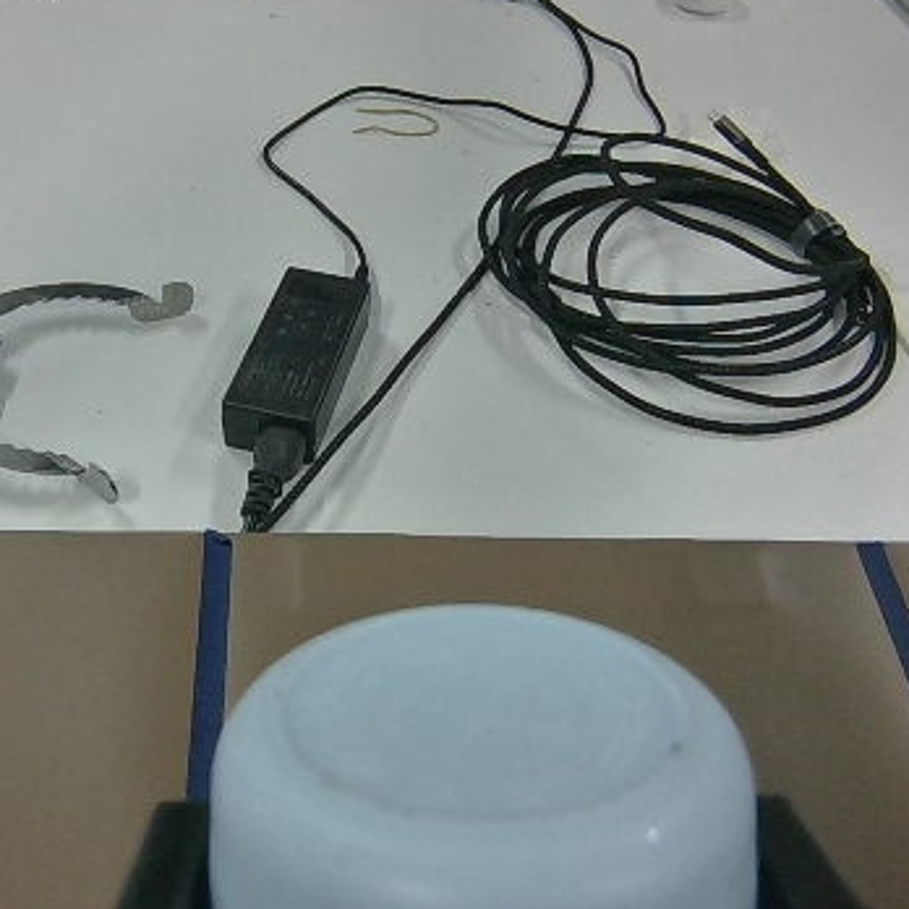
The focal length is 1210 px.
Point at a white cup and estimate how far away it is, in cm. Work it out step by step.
Pixel: (487, 811)
Opposite edges: (212, 826), (753, 826)
Size in pixels = 753 - 212 = 541 px
True size ~ 5.5 cm
Depth = focal length * true size / size in pixels = 1210 * 5.5 / 541 = 12.3 cm
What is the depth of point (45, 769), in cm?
37.2
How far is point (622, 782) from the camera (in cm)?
11.9
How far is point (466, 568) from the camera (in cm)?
43.1
